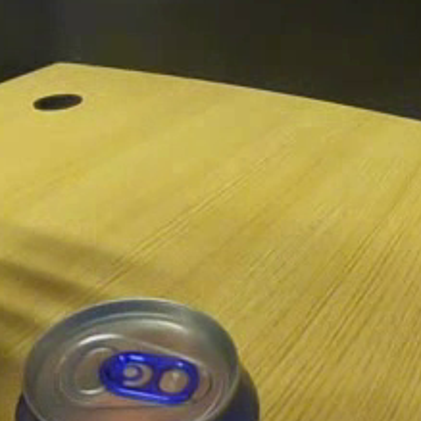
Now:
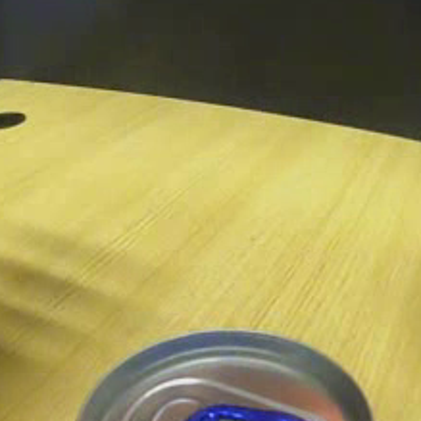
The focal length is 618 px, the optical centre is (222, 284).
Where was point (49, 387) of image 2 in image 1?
hidden
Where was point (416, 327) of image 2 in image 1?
out of view
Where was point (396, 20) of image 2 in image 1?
out of view
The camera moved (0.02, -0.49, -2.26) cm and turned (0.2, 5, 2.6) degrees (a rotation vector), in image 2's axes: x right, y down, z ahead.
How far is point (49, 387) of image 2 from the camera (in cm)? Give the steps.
Same point in image 1: hidden, so can't triangulate
Depth ~ 30.7 cm
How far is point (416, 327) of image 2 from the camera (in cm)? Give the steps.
Same point in image 1: out of view, so can't triangulate
Depth ~ 35.0 cm
